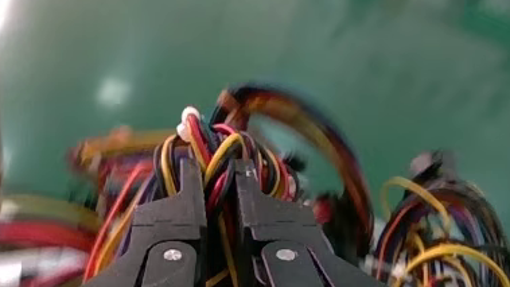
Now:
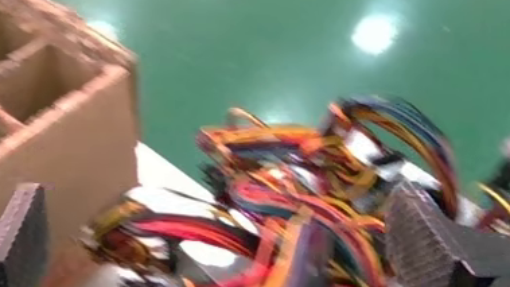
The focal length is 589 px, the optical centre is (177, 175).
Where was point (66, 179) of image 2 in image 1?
out of view
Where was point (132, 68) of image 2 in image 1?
out of view
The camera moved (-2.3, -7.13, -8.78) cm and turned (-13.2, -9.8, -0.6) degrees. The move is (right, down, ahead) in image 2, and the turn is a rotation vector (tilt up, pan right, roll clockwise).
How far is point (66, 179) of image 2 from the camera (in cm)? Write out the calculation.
In image 1: out of view, so can't triangulate
Depth by eye ≈ 45.8 cm
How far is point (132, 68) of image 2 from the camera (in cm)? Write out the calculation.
In image 1: out of view, so can't triangulate
Depth by eye ≈ 46.9 cm
